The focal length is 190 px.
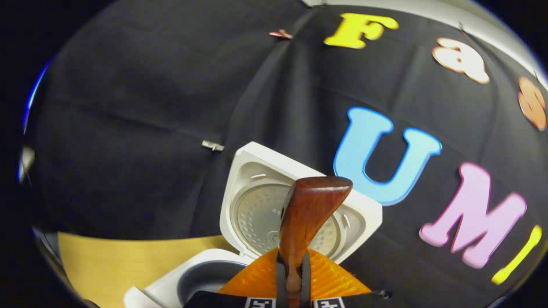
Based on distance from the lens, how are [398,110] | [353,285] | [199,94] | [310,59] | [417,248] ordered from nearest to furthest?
1. [353,285]
2. [417,248]
3. [398,110]
4. [310,59]
5. [199,94]

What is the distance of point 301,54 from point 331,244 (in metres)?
0.740

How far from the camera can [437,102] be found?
40.1cm

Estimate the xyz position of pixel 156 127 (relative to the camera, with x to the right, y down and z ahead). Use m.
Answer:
(-0.608, -0.162, 0.803)

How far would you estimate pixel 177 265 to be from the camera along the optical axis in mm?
461

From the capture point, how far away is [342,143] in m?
0.589

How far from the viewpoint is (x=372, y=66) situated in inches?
21.21

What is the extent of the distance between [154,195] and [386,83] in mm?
1227

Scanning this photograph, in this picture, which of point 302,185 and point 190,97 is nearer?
point 302,185

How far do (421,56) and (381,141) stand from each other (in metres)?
0.445

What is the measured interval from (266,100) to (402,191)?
615mm

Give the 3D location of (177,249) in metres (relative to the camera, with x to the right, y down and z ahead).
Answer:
(-0.378, 0.395, 0.542)

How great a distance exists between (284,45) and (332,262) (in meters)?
0.848

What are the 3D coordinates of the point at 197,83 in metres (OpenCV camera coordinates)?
(-0.377, -0.389, 0.791)

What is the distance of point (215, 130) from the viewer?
0.808 meters

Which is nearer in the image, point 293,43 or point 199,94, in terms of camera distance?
point 293,43

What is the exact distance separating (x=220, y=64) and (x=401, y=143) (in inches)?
33.11

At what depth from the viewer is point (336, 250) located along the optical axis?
0.684 feet

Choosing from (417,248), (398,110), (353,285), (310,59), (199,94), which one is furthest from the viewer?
(199,94)

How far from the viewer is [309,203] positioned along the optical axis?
9.3 cm

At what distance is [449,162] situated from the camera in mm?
361

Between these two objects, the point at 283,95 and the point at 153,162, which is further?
the point at 153,162

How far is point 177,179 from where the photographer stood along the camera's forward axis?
2.908 ft
